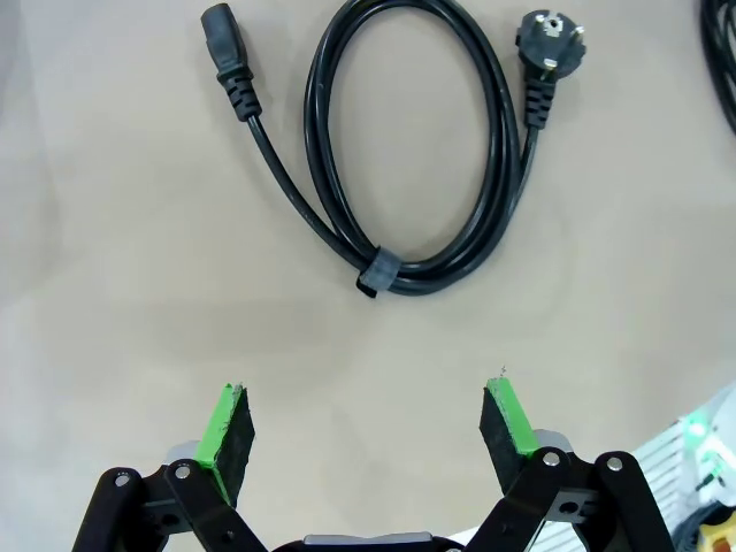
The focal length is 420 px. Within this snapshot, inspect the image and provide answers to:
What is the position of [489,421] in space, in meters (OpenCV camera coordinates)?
(0.042, 0.048, 0.135)

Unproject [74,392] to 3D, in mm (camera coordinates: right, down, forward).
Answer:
(-197, 73, 225)

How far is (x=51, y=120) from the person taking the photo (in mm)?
188

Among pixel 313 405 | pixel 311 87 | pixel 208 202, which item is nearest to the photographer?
pixel 311 87

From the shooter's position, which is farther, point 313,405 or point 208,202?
point 313,405

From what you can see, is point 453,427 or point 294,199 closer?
point 294,199

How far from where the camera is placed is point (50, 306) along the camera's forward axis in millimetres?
212

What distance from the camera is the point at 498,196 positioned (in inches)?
7.94

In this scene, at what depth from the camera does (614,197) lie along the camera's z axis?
0.210 m

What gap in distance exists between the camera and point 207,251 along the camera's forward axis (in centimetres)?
20.9

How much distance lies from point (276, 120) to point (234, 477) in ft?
0.539

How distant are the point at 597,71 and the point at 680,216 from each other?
0.351 feet

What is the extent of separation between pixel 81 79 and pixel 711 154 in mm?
407

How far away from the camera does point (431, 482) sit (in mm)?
245

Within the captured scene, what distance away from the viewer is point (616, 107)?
19.9 centimetres

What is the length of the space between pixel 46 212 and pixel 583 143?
1.050 feet

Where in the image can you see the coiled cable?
(376, 273)

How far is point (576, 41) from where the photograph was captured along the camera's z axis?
161 mm
